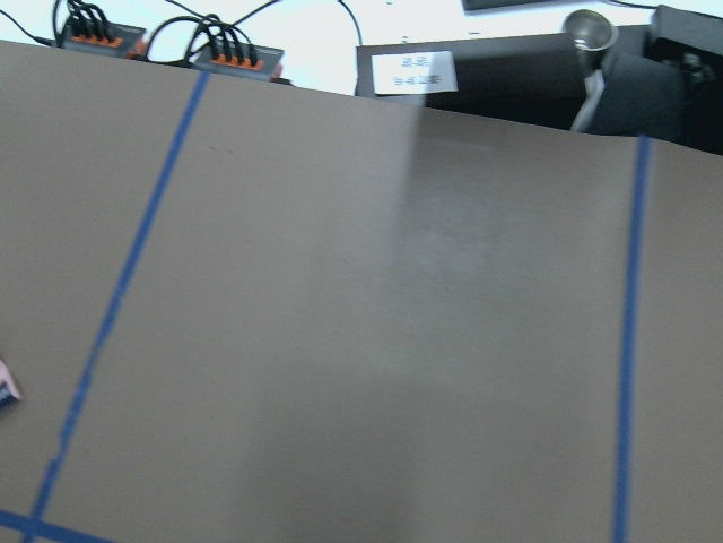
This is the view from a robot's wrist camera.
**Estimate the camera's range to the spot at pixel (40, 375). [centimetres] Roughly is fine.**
It's roughly 41 centimetres from the lens.

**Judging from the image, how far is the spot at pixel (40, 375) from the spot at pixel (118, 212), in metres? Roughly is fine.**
About 0.15 metres.

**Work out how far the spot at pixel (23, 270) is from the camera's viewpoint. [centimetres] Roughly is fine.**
Around 44 centimetres.

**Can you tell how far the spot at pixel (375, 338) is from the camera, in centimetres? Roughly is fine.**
The spot at pixel (375, 338) sits about 40 centimetres away.

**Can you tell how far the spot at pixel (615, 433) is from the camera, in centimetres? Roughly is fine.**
About 37 centimetres.

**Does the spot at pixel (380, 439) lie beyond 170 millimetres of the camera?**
yes

